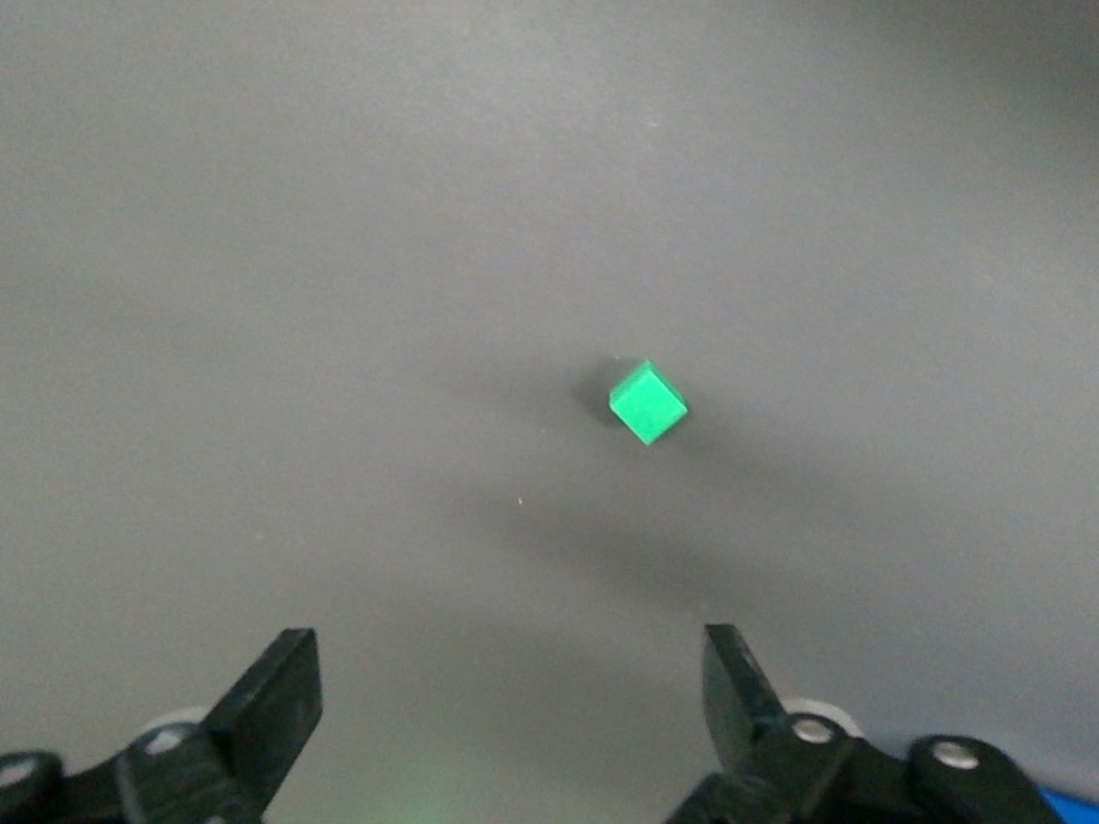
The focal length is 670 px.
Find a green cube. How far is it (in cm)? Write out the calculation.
Position in the image: (646, 402)
Edge pixels: (626, 379), (668, 426)
Apparent size = sqrt((668 - 626)^2 + (426 - 379)^2) = 63 px
True size ≈ 4.1 cm
Depth = focal length * true size / apparent size = 670 * 4.1 / 63 = 43.6 cm
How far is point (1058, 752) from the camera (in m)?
0.511
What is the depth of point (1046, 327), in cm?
41.8
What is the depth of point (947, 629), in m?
0.488
